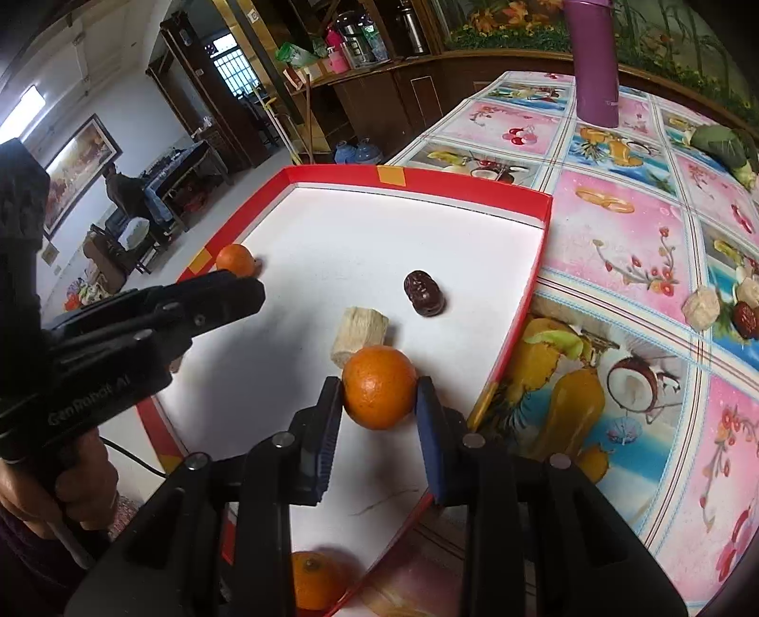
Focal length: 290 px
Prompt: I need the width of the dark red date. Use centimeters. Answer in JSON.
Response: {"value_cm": 1.7}

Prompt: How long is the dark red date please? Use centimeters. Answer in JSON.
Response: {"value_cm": 2.6}

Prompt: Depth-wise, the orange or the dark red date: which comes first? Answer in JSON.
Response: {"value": "orange"}

